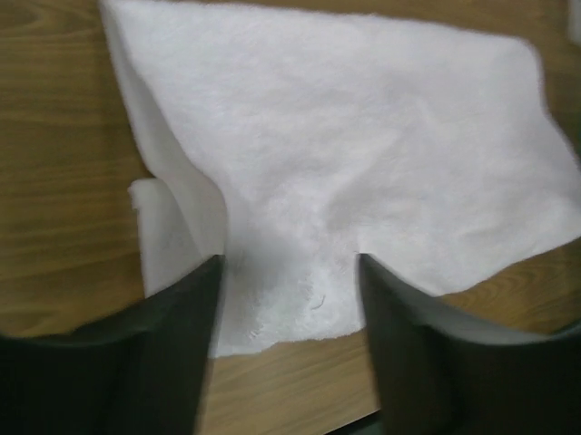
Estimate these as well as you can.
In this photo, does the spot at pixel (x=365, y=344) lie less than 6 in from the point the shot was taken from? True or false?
false
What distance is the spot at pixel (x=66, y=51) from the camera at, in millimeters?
about 209 mm
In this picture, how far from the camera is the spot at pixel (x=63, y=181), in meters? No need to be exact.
about 0.20 m
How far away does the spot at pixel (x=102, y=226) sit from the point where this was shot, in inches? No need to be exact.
about 8 in
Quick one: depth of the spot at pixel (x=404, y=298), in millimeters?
about 94 mm
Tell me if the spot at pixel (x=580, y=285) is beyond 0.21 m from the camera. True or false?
true
